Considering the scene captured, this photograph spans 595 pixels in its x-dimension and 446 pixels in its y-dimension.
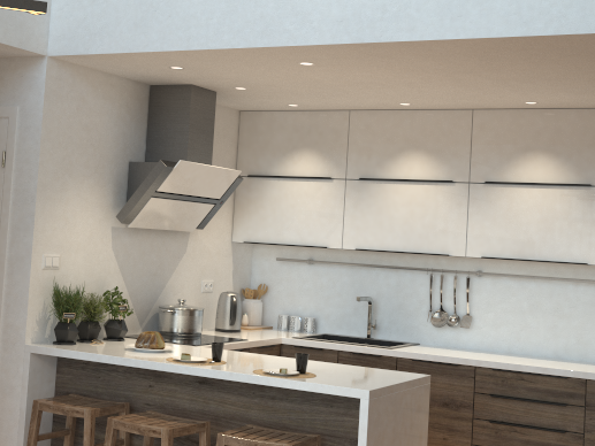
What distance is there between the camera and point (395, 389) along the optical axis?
189 inches

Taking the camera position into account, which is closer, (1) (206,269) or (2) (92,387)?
(2) (92,387)

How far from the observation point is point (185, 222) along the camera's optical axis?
653cm

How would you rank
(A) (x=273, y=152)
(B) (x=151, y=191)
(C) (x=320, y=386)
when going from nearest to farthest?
(C) (x=320, y=386) → (B) (x=151, y=191) → (A) (x=273, y=152)

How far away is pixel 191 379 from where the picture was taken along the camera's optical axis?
5.20 metres

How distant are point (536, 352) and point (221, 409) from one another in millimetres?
2418

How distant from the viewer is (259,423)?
5.02 meters

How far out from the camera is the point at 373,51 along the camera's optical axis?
479cm

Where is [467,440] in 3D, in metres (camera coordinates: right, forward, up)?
(1.01, 6.18, -1.30)

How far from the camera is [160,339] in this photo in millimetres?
5524

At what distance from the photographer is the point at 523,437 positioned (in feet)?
19.8

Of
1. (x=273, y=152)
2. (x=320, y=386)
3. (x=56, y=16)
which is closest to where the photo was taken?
(x=320, y=386)

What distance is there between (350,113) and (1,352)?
2811mm

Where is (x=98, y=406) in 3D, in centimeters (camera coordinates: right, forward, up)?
(-100, 516, -92)

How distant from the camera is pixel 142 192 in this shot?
5.92 m

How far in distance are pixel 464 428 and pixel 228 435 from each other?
6.73 ft

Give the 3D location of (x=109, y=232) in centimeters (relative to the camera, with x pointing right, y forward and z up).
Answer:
(-111, 602, -6)

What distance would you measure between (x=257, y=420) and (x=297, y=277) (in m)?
2.45

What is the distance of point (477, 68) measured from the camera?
16.7ft

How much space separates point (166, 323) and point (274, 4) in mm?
2354

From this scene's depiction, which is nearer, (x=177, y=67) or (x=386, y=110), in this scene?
(x=177, y=67)

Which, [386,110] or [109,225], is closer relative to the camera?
[109,225]

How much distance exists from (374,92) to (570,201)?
136cm
